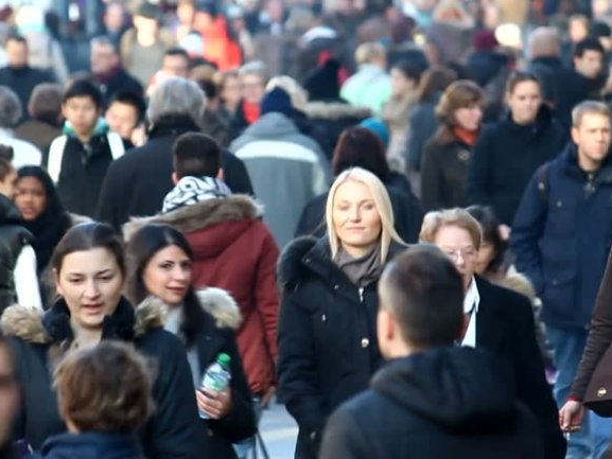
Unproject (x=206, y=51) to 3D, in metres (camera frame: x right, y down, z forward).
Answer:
(-1.16, -2.08, 53.34)

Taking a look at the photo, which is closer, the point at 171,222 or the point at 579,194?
the point at 171,222

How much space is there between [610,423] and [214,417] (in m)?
5.26

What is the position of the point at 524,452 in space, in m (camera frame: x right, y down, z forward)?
(0.51, 0.52, 10.60)

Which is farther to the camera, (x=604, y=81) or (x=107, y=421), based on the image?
(x=604, y=81)

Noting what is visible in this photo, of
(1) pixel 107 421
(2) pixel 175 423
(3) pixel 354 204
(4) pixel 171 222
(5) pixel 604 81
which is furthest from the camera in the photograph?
(5) pixel 604 81

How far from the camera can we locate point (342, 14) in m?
62.6

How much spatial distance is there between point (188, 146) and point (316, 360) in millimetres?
4664

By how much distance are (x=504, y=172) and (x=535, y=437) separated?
1691 cm

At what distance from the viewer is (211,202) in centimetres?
1912

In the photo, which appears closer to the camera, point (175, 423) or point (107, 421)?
point (107, 421)

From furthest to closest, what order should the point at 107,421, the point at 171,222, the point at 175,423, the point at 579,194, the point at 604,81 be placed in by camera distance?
the point at 604,81, the point at 579,194, the point at 171,222, the point at 175,423, the point at 107,421

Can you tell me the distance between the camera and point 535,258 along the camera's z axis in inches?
949

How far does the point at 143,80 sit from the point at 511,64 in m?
4.03

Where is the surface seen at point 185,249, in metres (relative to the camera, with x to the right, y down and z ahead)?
(-0.41, 0.07, 15.41)

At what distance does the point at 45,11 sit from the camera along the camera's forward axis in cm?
5734

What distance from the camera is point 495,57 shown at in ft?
137

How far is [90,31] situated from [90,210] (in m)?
37.5

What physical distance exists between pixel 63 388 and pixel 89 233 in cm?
264

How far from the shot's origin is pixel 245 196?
19.3 metres

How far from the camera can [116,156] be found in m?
26.4

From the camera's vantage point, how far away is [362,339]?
49.9 feet

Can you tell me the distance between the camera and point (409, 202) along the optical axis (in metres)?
20.5
